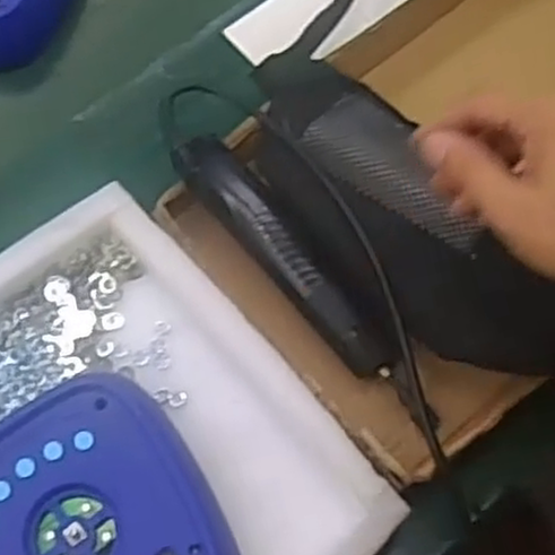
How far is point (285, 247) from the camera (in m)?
0.55
